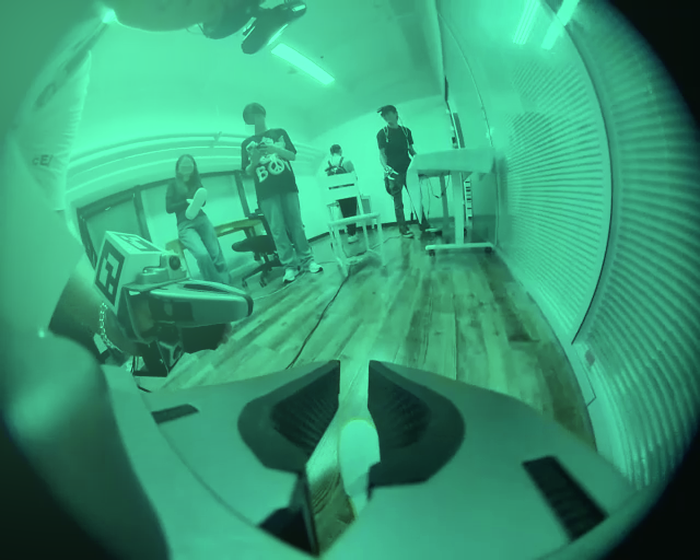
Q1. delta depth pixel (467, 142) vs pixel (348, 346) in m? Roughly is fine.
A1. About 0.8 meters.

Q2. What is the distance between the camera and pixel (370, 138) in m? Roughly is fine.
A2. About 2.7 meters.

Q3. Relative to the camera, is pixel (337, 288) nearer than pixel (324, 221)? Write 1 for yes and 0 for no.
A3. 1

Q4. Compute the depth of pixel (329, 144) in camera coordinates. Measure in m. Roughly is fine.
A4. About 3.1 meters.

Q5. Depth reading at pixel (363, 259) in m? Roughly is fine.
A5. About 1.6 meters.

